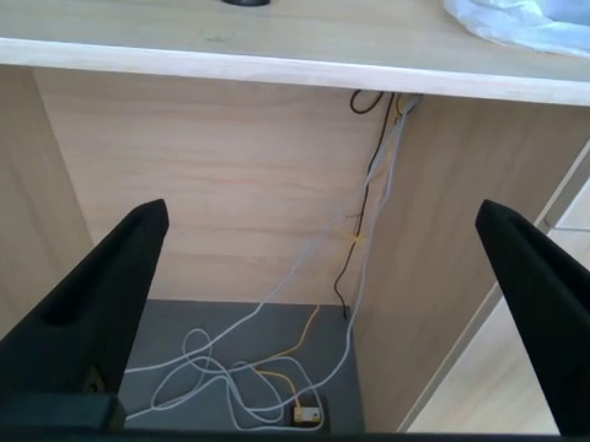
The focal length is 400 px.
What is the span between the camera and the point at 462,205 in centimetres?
60.7

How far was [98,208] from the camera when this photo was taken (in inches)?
39.56

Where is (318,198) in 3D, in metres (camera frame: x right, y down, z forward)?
(0.060, -0.054, 1.011)

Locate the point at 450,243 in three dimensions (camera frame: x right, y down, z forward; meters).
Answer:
(0.242, 0.036, 0.636)

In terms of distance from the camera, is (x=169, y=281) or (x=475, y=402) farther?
(x=169, y=281)

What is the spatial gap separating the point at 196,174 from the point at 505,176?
66.6 cm

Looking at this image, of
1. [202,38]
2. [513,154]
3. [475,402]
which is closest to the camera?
[202,38]

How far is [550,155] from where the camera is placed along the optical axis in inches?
16.53

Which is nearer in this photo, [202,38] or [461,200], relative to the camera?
[202,38]

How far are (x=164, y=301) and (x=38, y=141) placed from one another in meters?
0.61

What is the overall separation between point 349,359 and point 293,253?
34.7 cm

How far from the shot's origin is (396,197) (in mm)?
883

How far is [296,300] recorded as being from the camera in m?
1.28

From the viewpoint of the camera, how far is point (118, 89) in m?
0.81

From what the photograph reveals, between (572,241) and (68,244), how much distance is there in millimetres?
972

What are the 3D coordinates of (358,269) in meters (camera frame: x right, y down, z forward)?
(0.178, 0.138, 1.144)

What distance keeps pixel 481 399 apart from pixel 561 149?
1.547ft

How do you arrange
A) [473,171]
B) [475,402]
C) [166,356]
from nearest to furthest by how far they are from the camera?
[473,171]
[475,402]
[166,356]

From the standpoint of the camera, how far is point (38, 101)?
0.81 m

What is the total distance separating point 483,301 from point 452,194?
0.18 metres

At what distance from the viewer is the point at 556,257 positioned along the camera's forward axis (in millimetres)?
104

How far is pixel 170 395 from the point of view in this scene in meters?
1.09
